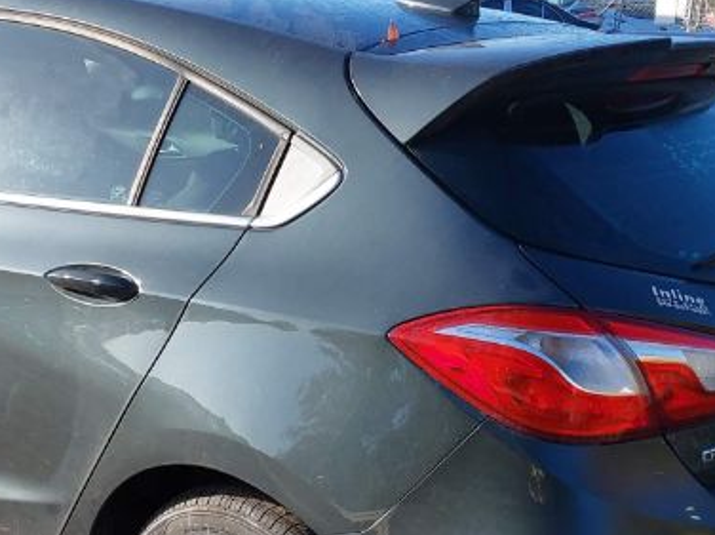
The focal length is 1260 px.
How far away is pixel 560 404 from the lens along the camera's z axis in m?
2.28

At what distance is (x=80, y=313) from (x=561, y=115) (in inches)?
43.8

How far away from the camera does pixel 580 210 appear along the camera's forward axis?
251cm

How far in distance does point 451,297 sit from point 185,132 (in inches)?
31.8

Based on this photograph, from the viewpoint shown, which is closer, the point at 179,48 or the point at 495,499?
the point at 495,499

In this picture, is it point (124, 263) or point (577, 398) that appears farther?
point (124, 263)

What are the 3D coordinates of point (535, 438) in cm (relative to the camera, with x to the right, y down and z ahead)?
(31, 30, 227)

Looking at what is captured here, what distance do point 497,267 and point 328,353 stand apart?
35 centimetres

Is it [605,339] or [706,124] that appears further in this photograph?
[706,124]

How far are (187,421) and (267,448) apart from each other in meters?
0.21

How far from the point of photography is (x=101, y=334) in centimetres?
271

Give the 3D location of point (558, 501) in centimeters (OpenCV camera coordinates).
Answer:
(35, 41, 224)

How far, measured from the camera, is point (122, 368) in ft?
8.74

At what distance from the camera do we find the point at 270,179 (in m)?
2.64

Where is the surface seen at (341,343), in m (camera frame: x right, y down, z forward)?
(-0.03, 0.14, 2.40)

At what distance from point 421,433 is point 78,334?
0.87 m

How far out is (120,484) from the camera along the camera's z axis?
2708mm

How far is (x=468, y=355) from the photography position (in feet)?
7.58

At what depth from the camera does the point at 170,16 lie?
2.96m

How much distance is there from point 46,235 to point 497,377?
117 centimetres

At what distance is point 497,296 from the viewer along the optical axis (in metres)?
2.33
